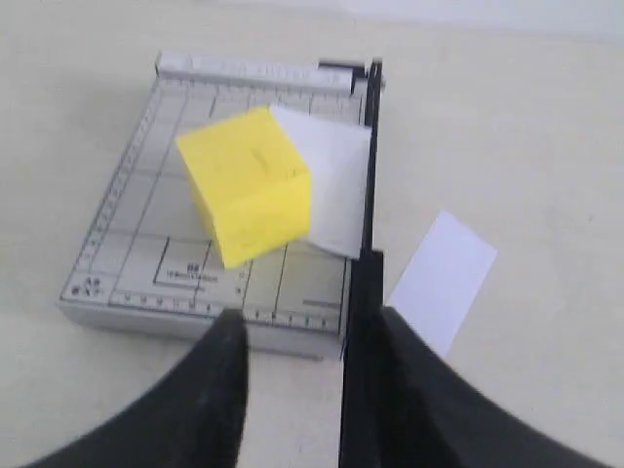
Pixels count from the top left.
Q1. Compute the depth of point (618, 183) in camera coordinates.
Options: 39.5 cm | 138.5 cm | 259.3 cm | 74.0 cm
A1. 39.5 cm

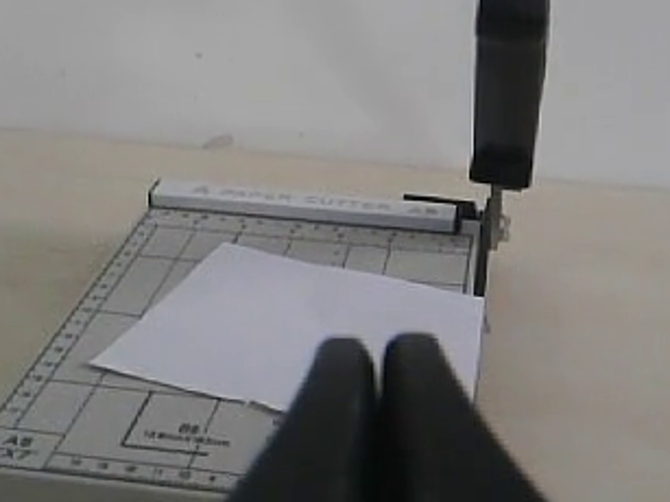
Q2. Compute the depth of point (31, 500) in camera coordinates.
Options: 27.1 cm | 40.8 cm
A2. 40.8 cm

